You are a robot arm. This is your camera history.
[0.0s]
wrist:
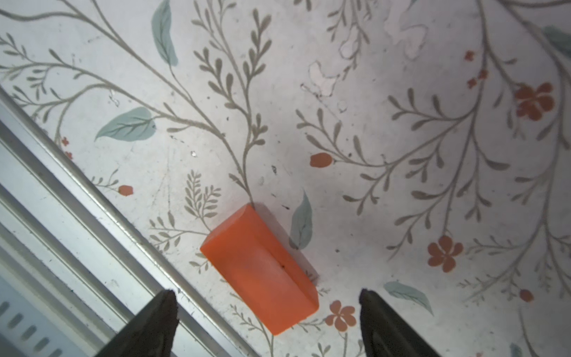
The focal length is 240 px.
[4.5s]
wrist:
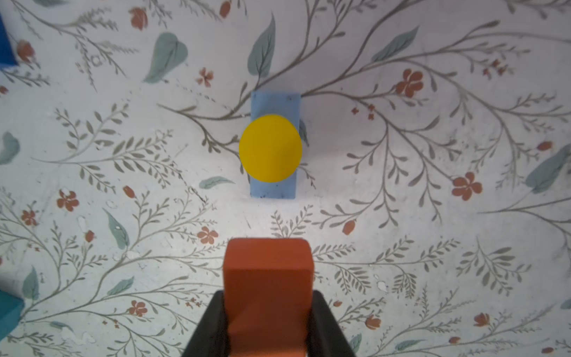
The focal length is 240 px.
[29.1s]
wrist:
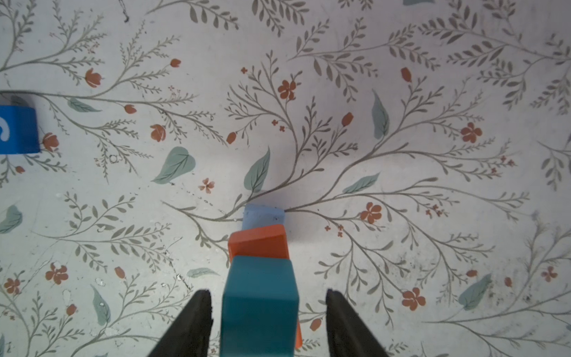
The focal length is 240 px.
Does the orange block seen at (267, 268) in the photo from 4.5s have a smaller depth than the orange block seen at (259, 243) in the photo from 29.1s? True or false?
true
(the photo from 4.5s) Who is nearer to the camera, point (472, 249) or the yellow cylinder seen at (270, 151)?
yellow cylinder seen at (270, 151)
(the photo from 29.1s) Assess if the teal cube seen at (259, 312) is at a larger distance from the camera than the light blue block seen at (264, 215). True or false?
false
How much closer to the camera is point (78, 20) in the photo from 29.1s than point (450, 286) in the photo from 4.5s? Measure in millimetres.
40
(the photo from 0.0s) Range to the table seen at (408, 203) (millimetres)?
120
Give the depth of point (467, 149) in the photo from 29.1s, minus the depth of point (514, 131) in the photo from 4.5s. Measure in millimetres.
28
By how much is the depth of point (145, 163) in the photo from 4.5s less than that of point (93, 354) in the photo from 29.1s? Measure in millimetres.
26
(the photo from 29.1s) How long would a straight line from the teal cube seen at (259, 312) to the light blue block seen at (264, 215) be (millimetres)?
78
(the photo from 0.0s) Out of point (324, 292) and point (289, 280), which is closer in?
point (289, 280)
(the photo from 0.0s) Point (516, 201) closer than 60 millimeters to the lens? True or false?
false
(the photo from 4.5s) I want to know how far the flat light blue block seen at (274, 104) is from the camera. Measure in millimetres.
133
